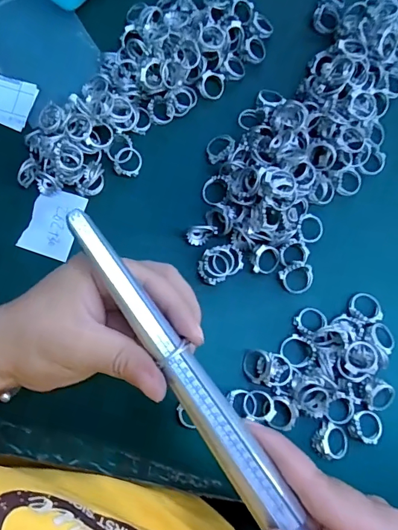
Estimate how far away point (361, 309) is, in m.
0.31
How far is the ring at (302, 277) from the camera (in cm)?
31.9
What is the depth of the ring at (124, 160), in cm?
33.6
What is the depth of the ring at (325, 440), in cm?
29.8
